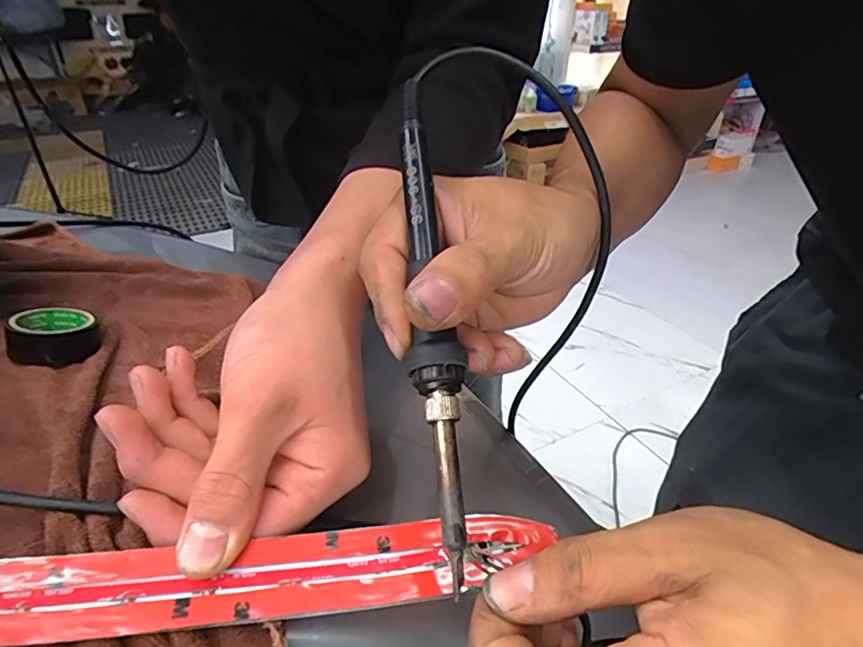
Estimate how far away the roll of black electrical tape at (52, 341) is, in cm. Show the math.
Edges: (5, 337), (101, 337)
Real size ≈ 5.7 cm
Apparent size = 101 - 5 = 96 px
Focal length ≈ 530 px
Depth = focal length × real size / apparent size = 530 × 5.7 / 96 = 31.5 cm
